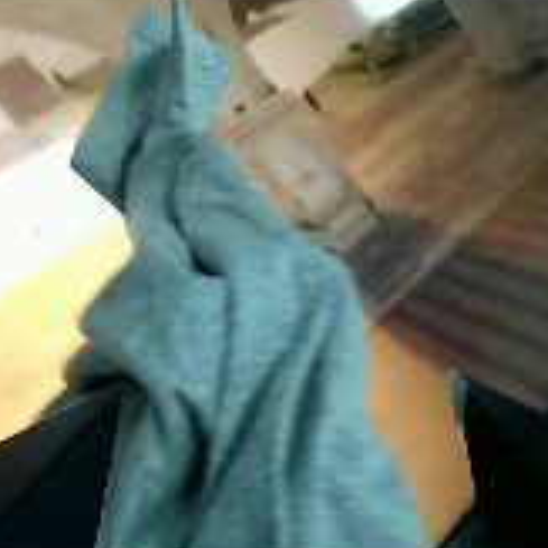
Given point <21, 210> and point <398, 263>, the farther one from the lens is point <398, 263>.
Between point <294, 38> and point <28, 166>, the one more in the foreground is point <28, 166>.
